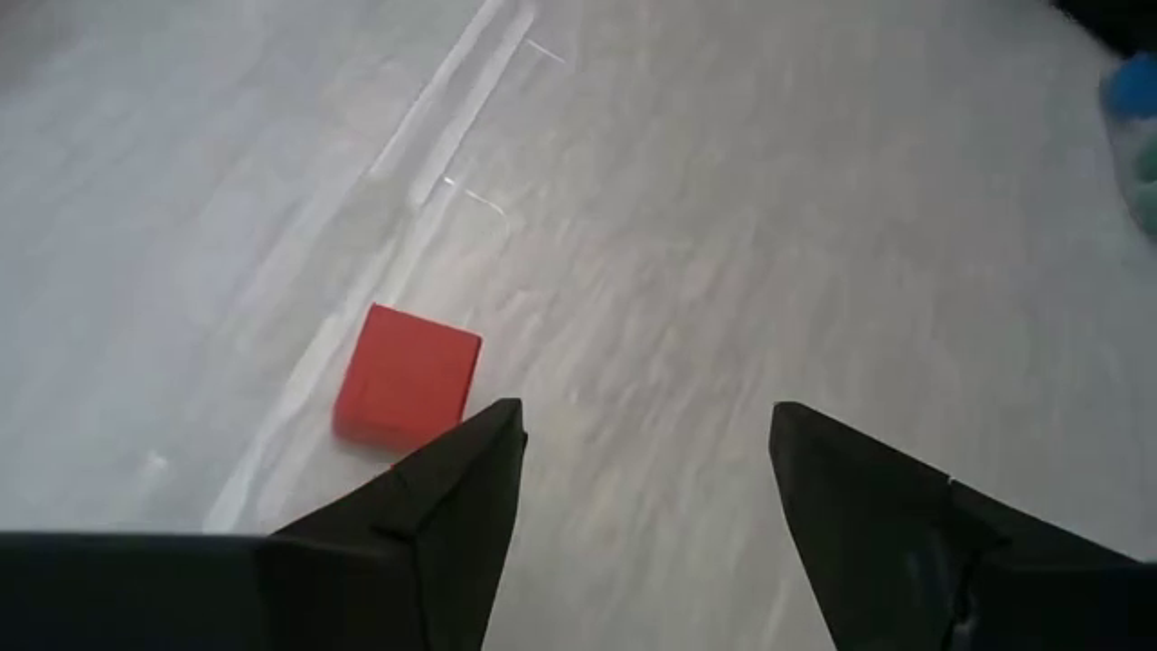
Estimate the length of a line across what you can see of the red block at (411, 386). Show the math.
Actual size ≈ 2.9 cm
Endpoints: (348, 368), (466, 403)
Size in pixels = sqrt((466 - 348)^2 + (403 - 368)^2) = 123 px
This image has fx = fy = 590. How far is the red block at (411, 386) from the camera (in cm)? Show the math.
Depth = focal length * actual size / size in pixels = 590 * 2.9 / 123 = 13.9 cm
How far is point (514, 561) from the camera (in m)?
0.17
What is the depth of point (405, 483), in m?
0.07
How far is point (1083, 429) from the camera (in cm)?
29.8
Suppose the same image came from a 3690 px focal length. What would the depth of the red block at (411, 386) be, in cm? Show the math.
Depth = focal length * actual size / size in pixels = 3690 * 2.9 / 123 = 87.0 cm
